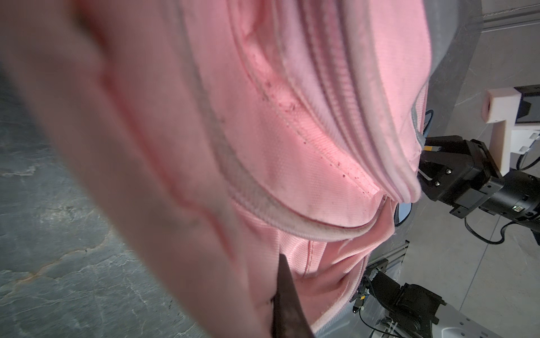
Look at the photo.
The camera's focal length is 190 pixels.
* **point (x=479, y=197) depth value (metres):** 0.226
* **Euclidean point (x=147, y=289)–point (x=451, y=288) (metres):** 0.891
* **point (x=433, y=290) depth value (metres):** 0.656
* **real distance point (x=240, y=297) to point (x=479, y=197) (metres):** 0.307
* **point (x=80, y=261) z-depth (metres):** 0.133
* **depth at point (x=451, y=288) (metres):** 0.623
